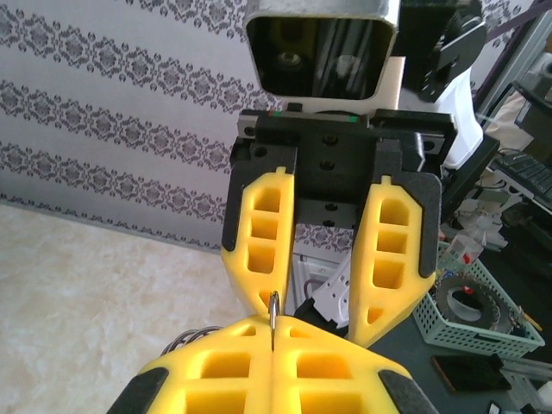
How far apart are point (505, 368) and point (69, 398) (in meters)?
0.847

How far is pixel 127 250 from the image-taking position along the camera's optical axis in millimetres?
706

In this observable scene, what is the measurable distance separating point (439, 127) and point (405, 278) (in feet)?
0.244

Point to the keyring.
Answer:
[272, 312]

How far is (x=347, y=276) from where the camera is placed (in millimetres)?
503

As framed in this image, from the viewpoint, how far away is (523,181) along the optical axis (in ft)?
2.054

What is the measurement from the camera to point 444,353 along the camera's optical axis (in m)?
0.730

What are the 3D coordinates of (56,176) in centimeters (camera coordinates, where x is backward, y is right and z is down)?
(-75.4, -47.9, -7.5)

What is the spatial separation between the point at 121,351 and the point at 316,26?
0.562 metres

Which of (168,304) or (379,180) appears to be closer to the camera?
(379,180)

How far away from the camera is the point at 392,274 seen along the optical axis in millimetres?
131

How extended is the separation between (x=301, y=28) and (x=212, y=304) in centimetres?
61.8

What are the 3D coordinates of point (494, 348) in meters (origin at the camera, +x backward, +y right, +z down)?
(-0.735, 0.492, 0.305)

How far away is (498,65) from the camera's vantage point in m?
0.638

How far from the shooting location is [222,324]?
2.053ft

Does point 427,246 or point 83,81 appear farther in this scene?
point 83,81

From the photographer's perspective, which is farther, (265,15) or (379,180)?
(379,180)

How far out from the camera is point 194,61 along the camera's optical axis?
2.076ft
